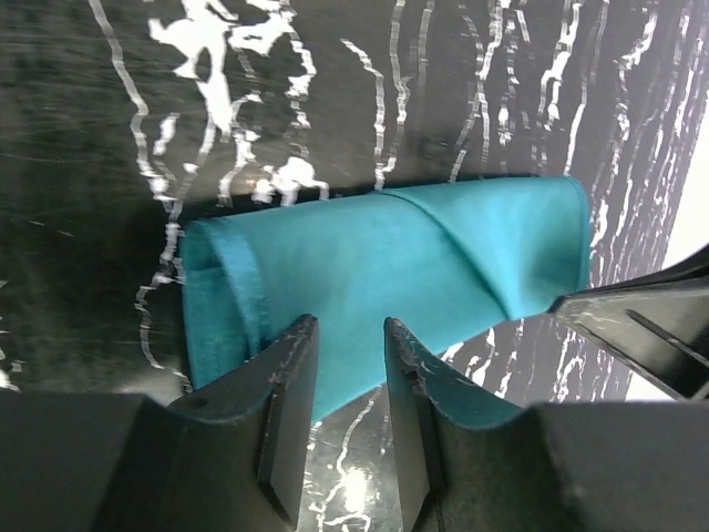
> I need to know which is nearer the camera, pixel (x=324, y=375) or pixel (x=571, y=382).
pixel (x=324, y=375)
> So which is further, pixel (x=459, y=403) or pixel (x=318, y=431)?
pixel (x=318, y=431)
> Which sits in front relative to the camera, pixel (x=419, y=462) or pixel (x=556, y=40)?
pixel (x=419, y=462)
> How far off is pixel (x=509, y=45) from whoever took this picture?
21.7 cm
